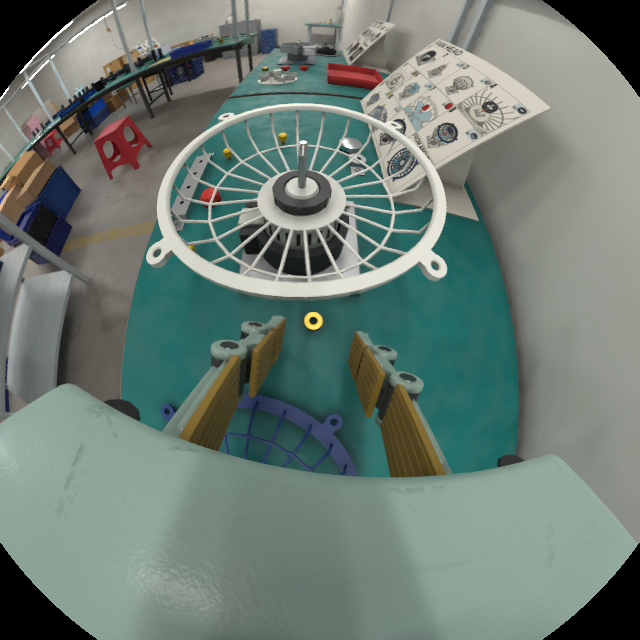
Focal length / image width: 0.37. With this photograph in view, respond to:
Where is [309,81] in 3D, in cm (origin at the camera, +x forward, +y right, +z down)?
(48.0, -3.4, -77.5)

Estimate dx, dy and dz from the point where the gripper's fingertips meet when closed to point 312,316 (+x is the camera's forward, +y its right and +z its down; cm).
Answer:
(6.5, -0.6, -2.9)

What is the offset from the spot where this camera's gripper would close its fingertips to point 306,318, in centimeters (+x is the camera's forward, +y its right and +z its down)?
(6.4, -1.3, -2.6)

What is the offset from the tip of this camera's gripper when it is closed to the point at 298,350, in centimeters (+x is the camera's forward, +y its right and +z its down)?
(6.6, -2.2, 1.0)

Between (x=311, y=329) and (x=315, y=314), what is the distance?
0.018 metres

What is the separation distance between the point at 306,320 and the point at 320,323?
0.016 metres

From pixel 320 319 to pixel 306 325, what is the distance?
0.017 meters

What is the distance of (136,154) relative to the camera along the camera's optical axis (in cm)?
123.7

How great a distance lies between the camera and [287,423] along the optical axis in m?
0.243

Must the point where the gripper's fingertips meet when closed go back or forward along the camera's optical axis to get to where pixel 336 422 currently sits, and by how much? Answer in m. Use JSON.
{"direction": "forward", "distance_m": 0.048}

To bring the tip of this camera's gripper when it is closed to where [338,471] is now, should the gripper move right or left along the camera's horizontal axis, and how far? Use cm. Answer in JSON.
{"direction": "right", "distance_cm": 2.4}

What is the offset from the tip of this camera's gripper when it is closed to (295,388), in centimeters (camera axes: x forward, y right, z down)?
(5.5, -2.5, 5.2)

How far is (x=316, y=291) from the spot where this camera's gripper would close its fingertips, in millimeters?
77

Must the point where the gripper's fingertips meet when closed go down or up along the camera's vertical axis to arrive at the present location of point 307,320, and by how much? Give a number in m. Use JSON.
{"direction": "up", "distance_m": 0.024}

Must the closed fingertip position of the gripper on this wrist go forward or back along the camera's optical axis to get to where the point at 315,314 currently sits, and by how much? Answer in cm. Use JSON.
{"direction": "forward", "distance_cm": 6.6}

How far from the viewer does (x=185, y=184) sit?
0.305m

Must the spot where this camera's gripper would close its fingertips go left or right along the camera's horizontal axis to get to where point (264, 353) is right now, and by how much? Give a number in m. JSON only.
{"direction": "left", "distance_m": 0.033}

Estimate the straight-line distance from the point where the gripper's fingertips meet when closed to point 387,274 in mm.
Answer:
90

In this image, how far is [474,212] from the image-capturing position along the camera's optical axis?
352 mm

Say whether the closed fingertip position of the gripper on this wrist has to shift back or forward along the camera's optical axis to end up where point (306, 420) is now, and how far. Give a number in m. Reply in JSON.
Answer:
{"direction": "forward", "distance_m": 0.036}
